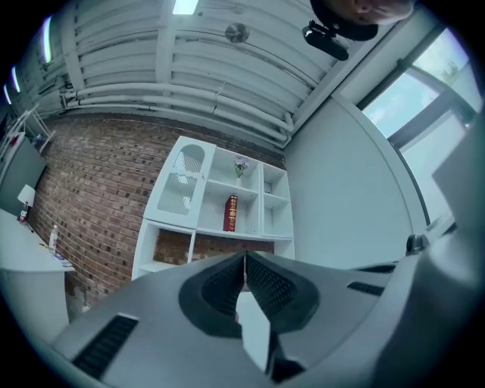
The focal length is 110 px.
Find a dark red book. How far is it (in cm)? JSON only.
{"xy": [231, 212], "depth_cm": 77.4}
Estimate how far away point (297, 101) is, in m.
1.206
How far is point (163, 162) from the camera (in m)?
0.961
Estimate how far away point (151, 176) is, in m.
0.872
